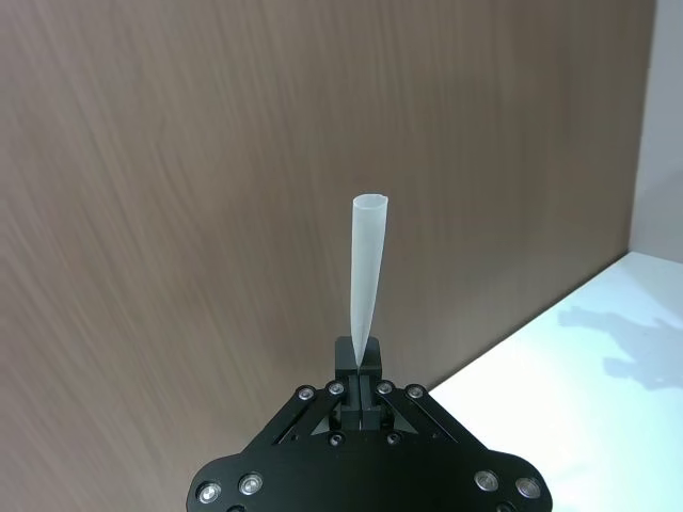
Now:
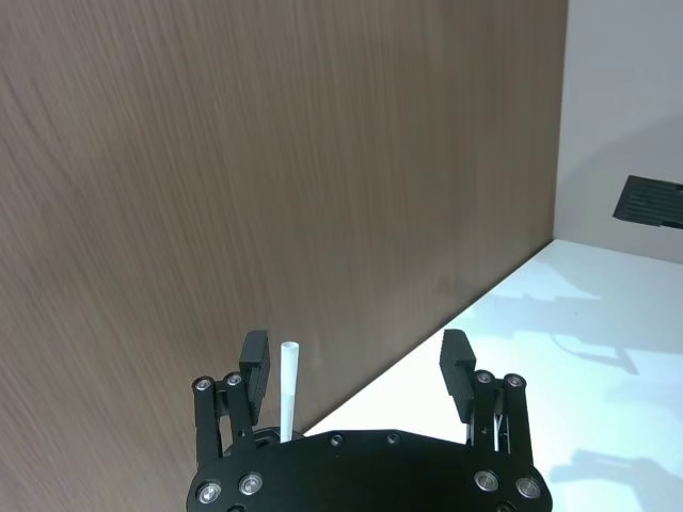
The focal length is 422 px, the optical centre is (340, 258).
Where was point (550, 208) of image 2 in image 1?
[626, 219]
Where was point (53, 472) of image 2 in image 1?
[184, 446]
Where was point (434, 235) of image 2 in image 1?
[501, 253]
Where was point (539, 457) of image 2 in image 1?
[592, 471]
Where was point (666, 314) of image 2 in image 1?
out of view
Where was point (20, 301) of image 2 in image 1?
[165, 320]
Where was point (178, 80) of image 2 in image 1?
[280, 143]
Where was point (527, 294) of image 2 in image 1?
[595, 308]
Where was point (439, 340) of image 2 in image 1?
[502, 350]
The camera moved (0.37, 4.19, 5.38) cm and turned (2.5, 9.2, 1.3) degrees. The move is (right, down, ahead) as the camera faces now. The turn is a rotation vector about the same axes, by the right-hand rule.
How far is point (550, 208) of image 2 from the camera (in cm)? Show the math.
Same point in image 1: (626, 219)
Lens distortion: small
Without the rotation = (626, 219) rotated by (-2.5, -9.2, -1.3) degrees = (535, 235)
Parallax in y = 235 - 208 = 27 px
Pixels from centre = 235 - 258 = -23 px
Depth = (focal length × move down - pixels from centre × move ahead) / parallax = (422 × 4.19 - (-23) × 5.38) / 27 = (1768.18 - (-123.74)) / 27 = 1891.92 / 27 = 70.1 cm
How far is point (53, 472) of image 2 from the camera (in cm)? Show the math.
Same point in image 1: (184, 446)
Lens distortion: small
Without the rotation = (184, 446) rotated by (-2.5, -9.2, -1.3) degrees = (102, 489)
Parallax in x = 102 - 53 = 49 px
Pixels from centre = 102 - 340 = -238 px
Depth = (focal length × move right - pixels from centre × move ahead) / parallax = (422 × 0.37 - (-238) × 5.38) / 49 = (156.14 - (-1280.44)) / 49 = 1436.58 / 49 = 29.3 cm
